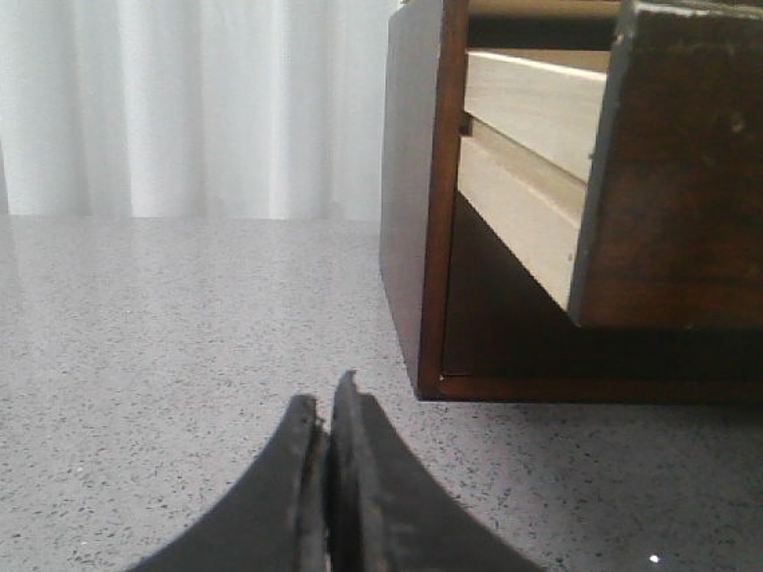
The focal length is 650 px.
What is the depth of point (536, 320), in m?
0.338
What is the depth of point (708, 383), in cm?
35.1
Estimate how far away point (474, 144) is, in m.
0.292
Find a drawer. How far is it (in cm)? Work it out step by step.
Location: (612, 164)
Edge pixels: (610, 52), (610, 327)
Size in the image = 327 - 52 = 275 px
True size: about 6.7 cm
Distance = focal length * true size / size in the image = 650 * 6.7 / 275 = 15.8 cm
